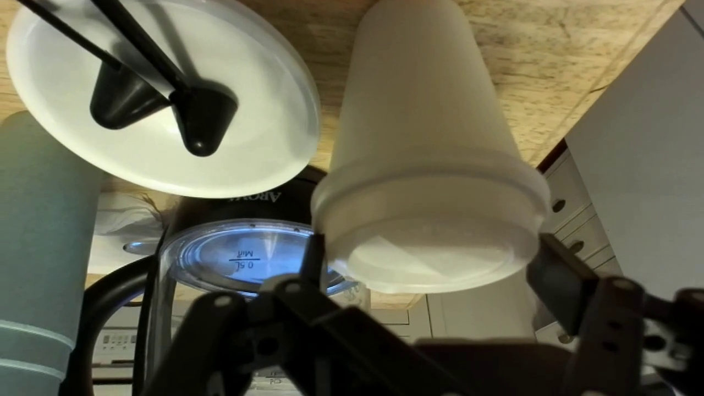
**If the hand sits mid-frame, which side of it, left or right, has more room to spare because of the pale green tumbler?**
right

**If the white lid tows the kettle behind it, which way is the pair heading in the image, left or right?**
right

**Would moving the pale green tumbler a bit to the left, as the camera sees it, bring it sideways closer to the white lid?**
no

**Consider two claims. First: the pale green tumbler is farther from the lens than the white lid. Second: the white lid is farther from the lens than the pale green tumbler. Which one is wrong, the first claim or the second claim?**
the second claim

